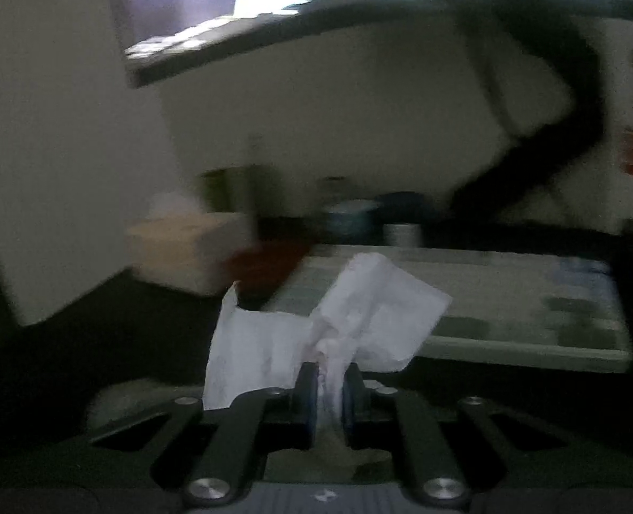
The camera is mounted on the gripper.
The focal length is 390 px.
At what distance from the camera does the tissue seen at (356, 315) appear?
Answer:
6.3 inches
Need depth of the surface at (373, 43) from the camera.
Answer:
19.2 inches
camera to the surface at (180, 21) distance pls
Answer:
12.0 inches
